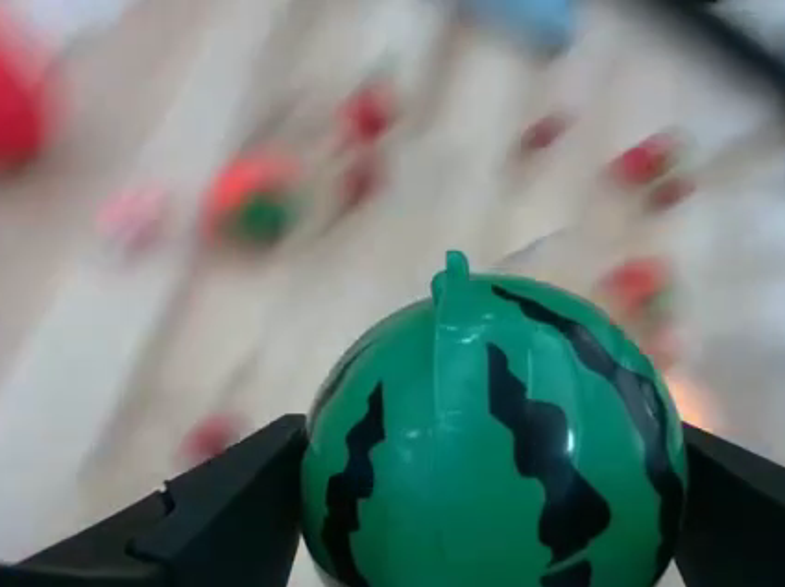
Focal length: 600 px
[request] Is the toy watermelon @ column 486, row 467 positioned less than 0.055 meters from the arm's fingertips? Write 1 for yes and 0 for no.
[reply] 1
